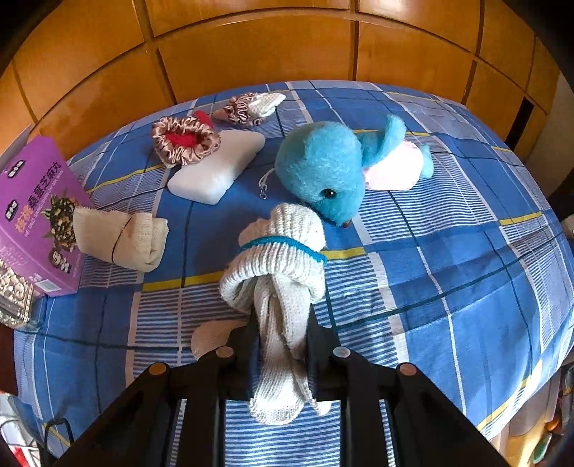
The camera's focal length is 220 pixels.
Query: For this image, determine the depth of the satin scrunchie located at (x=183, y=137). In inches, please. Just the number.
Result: 7.2
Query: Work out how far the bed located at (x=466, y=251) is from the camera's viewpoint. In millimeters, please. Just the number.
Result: 135
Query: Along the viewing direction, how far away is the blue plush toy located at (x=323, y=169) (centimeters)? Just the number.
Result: 11.9
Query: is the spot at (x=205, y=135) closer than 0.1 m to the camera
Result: no
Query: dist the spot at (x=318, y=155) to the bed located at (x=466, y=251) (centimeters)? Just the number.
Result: 14.4
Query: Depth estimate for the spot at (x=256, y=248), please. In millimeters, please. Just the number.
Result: 107
